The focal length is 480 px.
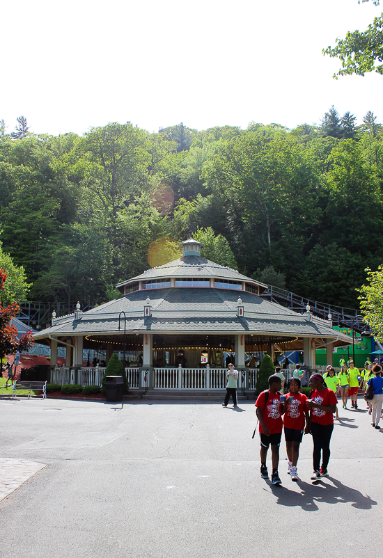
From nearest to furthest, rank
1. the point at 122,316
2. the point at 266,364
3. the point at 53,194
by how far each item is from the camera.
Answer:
the point at 266,364
the point at 122,316
the point at 53,194

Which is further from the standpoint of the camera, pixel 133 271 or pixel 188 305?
pixel 133 271

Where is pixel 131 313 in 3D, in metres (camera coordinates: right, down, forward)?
(-3.61, 2.06, 28.48)

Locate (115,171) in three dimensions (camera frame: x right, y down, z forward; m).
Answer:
(-10.92, -15.40, 68.12)

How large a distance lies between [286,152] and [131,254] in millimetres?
25084

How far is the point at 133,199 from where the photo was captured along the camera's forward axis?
73.6 meters

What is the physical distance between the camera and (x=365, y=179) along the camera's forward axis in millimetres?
63406

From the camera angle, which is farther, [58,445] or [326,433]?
[58,445]

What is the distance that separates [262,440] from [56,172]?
64.4 metres

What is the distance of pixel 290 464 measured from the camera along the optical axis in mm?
8156

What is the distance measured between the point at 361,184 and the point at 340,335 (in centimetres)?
3958

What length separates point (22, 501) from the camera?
6.76 metres

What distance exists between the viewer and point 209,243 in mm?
56219

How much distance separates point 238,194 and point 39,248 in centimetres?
2804

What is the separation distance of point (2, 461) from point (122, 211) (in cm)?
5641

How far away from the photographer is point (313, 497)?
23.2 ft

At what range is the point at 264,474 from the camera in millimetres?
8156

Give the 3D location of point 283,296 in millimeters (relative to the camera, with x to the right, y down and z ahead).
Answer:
(10115, 1885, 52562)

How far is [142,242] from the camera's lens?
61594 mm

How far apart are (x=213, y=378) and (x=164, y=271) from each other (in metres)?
11.0

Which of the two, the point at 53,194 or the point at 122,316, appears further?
the point at 53,194

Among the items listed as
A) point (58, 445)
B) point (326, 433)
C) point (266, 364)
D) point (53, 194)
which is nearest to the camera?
point (326, 433)

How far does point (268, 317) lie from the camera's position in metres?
28.6
